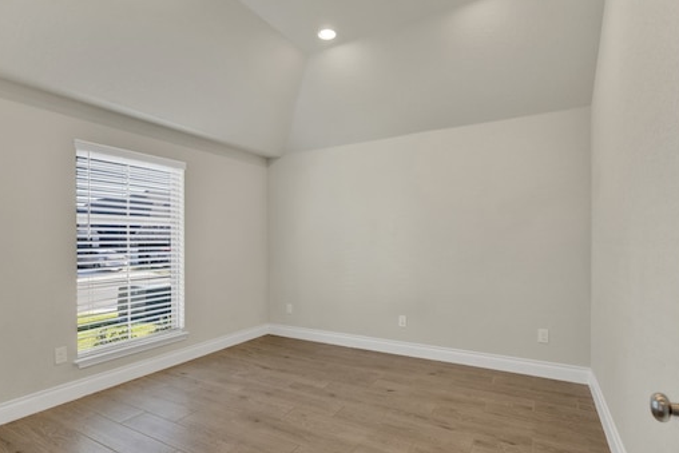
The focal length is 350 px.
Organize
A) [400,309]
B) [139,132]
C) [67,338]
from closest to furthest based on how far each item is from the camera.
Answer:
[67,338] → [139,132] → [400,309]

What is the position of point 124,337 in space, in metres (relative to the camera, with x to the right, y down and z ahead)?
(-1.98, 1.02, 3.14)

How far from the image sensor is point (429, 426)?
234 cm

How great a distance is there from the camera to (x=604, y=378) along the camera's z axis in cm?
243

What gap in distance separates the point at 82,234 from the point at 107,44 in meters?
1.47

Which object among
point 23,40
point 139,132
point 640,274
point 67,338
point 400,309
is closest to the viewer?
point 640,274

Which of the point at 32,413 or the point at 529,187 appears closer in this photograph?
the point at 32,413

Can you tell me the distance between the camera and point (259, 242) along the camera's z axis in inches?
183

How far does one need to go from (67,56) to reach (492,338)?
414 cm

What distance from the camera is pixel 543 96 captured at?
10.4 feet

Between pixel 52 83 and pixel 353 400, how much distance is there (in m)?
3.22

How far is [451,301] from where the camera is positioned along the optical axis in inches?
142

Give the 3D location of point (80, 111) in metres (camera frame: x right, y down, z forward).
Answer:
(-2.09, -0.92, 2.79)

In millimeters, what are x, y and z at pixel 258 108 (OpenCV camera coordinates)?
(-870, -1243, 3772)

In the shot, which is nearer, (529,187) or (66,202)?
(66,202)

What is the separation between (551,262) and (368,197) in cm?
189

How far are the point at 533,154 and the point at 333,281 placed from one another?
245cm

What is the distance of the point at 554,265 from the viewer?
3.22 metres

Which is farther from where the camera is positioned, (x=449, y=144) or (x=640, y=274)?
(x=449, y=144)

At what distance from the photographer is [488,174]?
350cm

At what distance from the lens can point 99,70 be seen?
2.55 metres

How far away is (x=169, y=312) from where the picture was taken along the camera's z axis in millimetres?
3541

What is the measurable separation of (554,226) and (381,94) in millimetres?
2022
